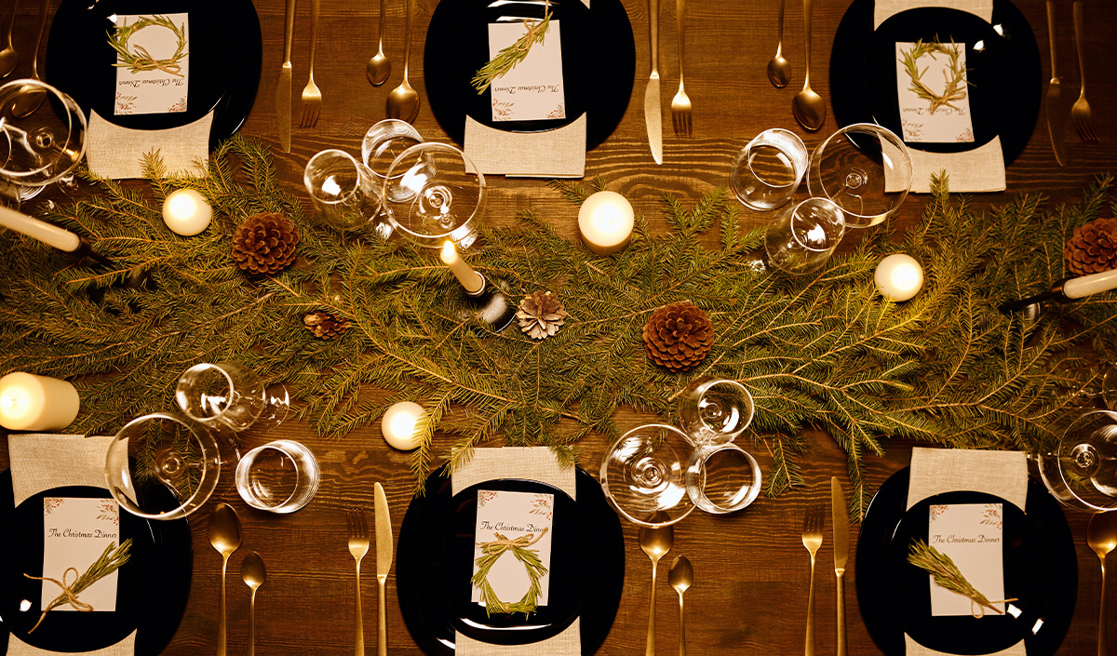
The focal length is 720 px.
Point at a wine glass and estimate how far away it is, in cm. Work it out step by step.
Pixel: (162, 466)
Edge pixels: (105, 475), (219, 458)
Apparent size = √((219 − 105)² + (475 − 458)²) = 115 px
Physical size ≈ 12.6 cm
Distance from the camera = focal length × physical size ÷ apparent size = 720 × 12.6 ÷ 115 = 78.9 cm
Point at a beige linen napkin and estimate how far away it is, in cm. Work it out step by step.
Pixel: (138, 143)
Edge pixels: (85, 150), (208, 145)
Apparent size = √((208 − 85)² + (150 − 145)²) = 123 px
Physical size ≈ 14.6 cm
Distance from the camera = focal length × physical size ÷ apparent size = 720 × 14.6 ÷ 123 = 85.5 cm
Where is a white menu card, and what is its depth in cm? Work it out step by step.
Pixel: (512, 528)
Edge pixels: (513, 603), (514, 492)
Apparent size = √((514 − 513)² + (603 − 492)²) = 111 px
Physical size ≈ 12.6 cm
Distance from the camera = focal length × physical size ÷ apparent size = 720 × 12.6 ÷ 111 = 81.7 cm
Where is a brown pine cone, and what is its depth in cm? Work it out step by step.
Pixel: (678, 336)
Edge pixels: (644, 351), (709, 323)
Apparent size = √((709 − 644)² + (351 − 323)²) = 71 px
Physical size ≈ 7.6 cm
Distance from the camera = focal length × physical size ÷ apparent size = 720 × 7.6 ÷ 71 = 77.1 cm
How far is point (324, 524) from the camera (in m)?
0.83
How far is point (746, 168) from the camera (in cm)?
85.1
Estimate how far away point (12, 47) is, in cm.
88.5
